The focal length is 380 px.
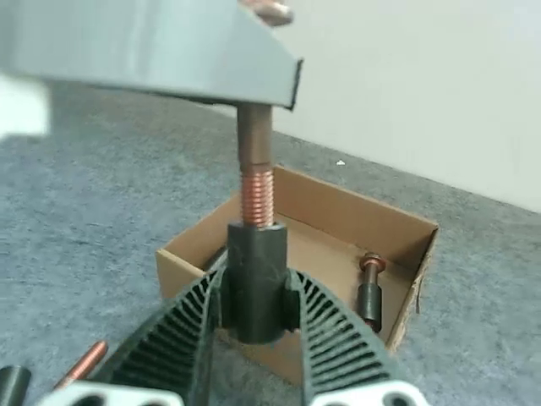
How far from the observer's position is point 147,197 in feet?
1.281

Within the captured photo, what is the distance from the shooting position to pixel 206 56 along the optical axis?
0.065 m

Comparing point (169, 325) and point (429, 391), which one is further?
point (429, 391)

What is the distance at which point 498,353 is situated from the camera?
270 mm

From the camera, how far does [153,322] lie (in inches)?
3.59

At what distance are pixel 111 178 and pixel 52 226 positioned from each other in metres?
0.089

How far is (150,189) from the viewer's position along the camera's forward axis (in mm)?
405

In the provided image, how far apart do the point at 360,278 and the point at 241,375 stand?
12.7 centimetres

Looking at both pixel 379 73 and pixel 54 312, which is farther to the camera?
pixel 379 73

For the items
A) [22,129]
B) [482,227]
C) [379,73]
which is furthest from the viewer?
[22,129]

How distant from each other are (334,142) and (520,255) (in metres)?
0.250

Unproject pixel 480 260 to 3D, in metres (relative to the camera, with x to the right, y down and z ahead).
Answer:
(0.184, 0.053, 0.352)

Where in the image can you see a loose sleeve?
(9, 383)

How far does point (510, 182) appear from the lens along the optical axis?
42.7cm

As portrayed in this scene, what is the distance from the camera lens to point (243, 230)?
0.111 metres

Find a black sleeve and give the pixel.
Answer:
(255, 274)

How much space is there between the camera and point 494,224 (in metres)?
0.402

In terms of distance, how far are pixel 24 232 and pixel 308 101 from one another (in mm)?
346

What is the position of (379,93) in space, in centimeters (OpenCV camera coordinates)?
(11.7, -12.9, 45.0)
